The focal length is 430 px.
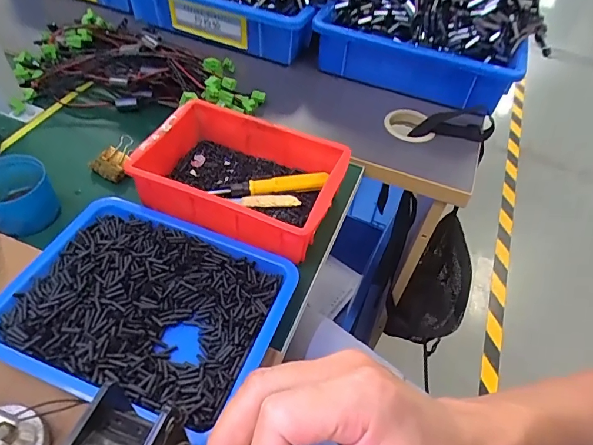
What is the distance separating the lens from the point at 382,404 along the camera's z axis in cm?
19.4

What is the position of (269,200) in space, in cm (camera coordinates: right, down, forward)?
(-2.9, -2.3, 45.5)

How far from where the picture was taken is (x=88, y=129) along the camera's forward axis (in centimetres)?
53.3

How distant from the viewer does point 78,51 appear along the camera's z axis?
23.82 inches

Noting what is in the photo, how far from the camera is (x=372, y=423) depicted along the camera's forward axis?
191mm

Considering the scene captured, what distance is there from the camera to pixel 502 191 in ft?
6.379

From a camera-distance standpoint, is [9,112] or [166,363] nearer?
[166,363]

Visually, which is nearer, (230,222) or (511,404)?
(511,404)

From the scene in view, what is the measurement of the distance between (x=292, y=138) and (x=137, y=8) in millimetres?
396

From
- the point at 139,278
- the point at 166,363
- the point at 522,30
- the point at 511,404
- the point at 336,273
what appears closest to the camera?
the point at 511,404

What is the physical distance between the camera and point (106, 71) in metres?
0.570

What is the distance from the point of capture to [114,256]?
38.6 centimetres

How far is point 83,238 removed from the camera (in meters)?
0.397

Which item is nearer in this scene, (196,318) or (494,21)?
(196,318)

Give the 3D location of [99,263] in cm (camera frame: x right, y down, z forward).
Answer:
(-17.2, 3.6, 37.9)

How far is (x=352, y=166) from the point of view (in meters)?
0.533

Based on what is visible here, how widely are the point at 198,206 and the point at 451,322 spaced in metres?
0.523

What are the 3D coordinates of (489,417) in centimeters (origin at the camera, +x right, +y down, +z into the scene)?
(11.0, 11.1, 24.8)

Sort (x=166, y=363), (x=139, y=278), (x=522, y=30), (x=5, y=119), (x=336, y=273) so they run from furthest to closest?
(x=336, y=273)
(x=522, y=30)
(x=5, y=119)
(x=139, y=278)
(x=166, y=363)

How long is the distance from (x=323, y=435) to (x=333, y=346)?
0.281m

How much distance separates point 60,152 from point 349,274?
0.858 metres

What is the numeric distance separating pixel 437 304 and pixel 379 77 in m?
0.395

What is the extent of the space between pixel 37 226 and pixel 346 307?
32.50 inches
